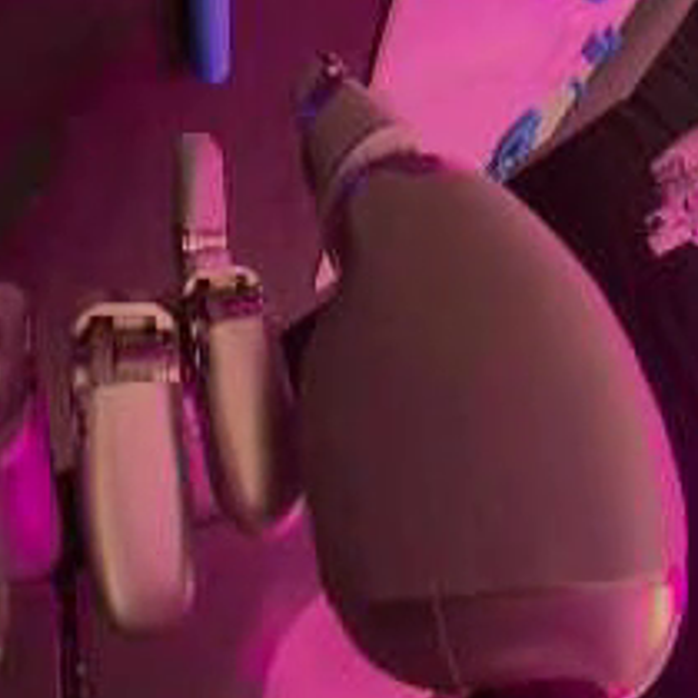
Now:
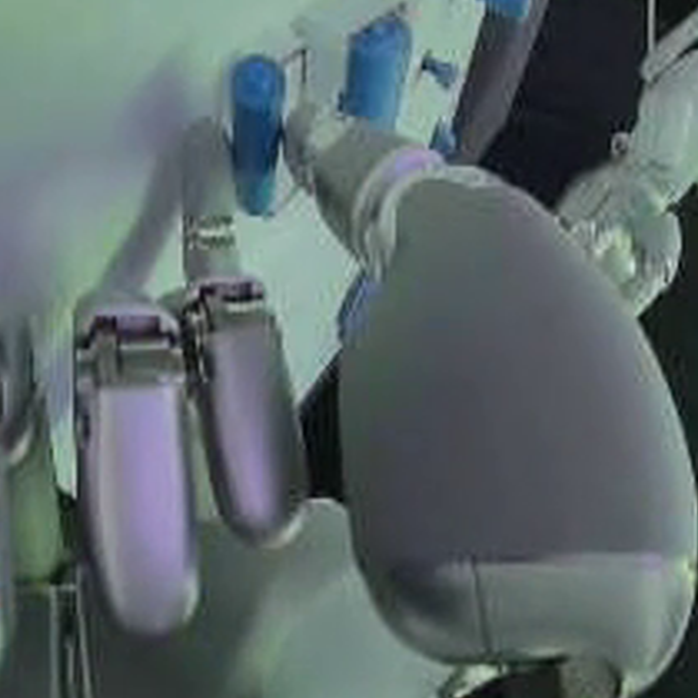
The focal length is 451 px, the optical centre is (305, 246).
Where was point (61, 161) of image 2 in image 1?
out of view
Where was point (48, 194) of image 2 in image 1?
out of view
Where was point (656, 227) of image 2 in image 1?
out of view
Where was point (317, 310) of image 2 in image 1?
[498, 114]
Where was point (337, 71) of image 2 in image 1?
out of view
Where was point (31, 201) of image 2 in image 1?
out of view
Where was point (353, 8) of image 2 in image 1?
out of view
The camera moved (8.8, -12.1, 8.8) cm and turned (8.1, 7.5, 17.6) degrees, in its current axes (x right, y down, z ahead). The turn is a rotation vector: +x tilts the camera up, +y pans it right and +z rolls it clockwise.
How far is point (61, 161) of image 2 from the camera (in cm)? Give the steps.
In image 1: out of view, so can't triangulate
Estimated depth ≈ 10.2 cm
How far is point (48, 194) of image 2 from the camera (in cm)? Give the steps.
In image 1: out of view, so can't triangulate
Estimated depth ≈ 10.2 cm
